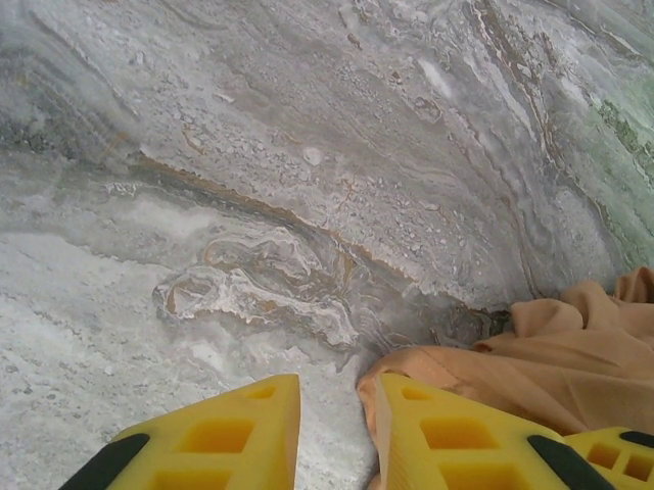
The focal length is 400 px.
### Please find the distance between the cloth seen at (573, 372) and the gripper's fingertips. Measure in millimetres. Just the number.
160

